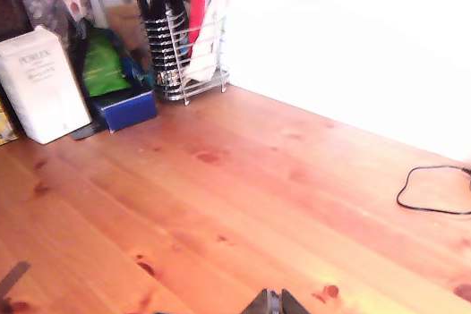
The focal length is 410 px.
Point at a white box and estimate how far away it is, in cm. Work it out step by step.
Pixel: (30, 63)
Opposite edges: (9, 97), (70, 69)
Size in the image = √((70 − 9)² + (97 − 69)²) = 67 px
Real size ≈ 10.5 cm
Distance = focal length × real size ÷ size in the image = 410 × 10.5 ÷ 67 = 64.3 cm
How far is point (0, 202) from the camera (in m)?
0.569
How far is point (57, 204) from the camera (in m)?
0.557
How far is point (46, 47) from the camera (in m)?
0.636
